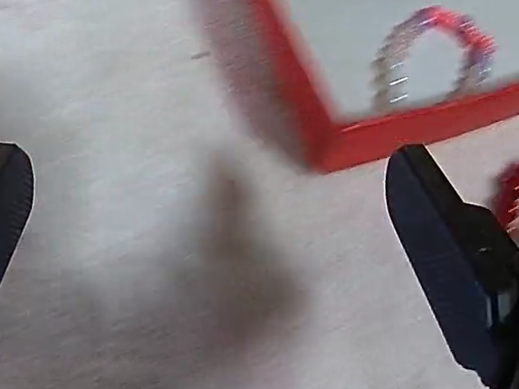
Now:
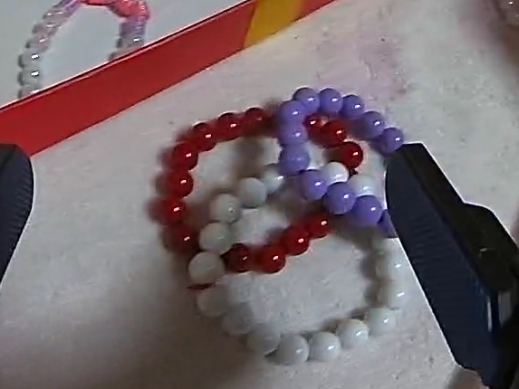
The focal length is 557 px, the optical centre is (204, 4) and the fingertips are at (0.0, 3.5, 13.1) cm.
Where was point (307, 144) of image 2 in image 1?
out of view
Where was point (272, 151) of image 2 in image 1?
out of view
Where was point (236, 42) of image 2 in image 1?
out of view
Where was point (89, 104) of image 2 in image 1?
[449, 122]
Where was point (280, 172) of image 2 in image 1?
out of view
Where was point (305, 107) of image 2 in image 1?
out of view
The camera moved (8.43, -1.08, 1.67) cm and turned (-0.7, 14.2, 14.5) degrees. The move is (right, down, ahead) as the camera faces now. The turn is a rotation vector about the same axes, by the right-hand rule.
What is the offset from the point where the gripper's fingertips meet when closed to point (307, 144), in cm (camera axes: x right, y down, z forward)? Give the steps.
Match in image 1: out of view, so can't triangulate
Depth by eye ~ 18.2 cm
Right of the camera ~ 3.5 cm
Down from the camera ~ 4.7 cm
From the fingertips = (right, down, depth) - fingertips = (3.5, 4.7, 18.2) - (0.0, 3.5, 13.1) = (3.5, 1.2, 5.1) cm
If I closed now, would that point be between the fingertips? no
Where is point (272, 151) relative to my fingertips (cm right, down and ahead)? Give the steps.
Match in image 1: out of view, so can't triangulate
Depth by eye ~ 18.1 cm
Right of the camera ~ 2.3 cm
Down from the camera ~ 4.9 cm
From the fingertips = (right, down, depth) - fingertips = (2.3, 4.9, 18.1) - (0.0, 3.5, 13.1) = (2.3, 1.4, 5.0) cm
If I closed now, would that point be between the fingertips? no
